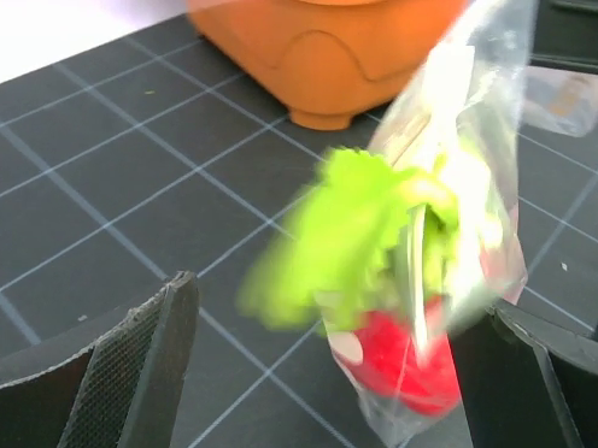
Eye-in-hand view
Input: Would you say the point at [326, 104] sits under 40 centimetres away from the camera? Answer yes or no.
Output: no
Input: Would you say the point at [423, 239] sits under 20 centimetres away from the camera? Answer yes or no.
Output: yes
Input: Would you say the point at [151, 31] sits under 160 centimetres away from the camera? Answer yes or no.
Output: yes
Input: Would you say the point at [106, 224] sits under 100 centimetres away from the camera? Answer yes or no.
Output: yes
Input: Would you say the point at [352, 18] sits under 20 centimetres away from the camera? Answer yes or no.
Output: no
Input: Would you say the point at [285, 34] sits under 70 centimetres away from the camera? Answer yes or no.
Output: yes
